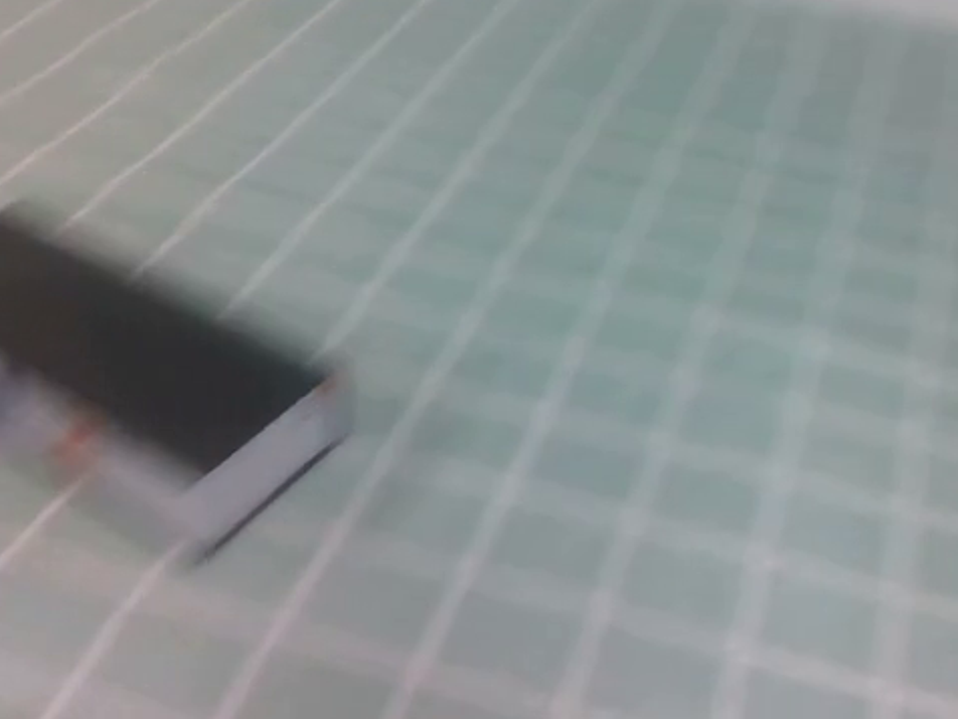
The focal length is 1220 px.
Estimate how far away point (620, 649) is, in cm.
39.8
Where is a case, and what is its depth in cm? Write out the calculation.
Position in the image: (153, 359)
Edges: (82, 495), (180, 294)
Span in the image = √((180 - 82)² + (495 - 294)²) = 224 px
Real span ≈ 8.0 cm
Distance = focal length · real span / span in the image = 1220 · 8.0 / 224 = 43.6 cm
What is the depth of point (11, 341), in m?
0.44
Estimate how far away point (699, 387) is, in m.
0.51
